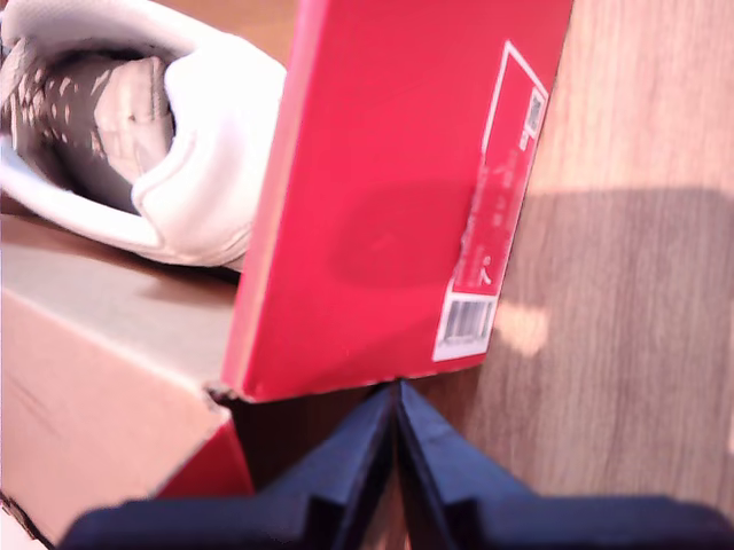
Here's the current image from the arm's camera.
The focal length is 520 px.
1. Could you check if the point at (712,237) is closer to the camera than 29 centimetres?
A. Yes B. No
A. Yes
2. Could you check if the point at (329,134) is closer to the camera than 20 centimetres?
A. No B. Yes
B. Yes
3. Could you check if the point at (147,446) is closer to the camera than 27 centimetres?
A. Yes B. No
A. Yes
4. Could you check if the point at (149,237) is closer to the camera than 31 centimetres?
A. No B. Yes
B. Yes
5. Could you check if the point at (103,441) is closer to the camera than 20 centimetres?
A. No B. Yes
B. Yes
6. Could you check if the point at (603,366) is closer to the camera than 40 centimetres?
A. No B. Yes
B. Yes
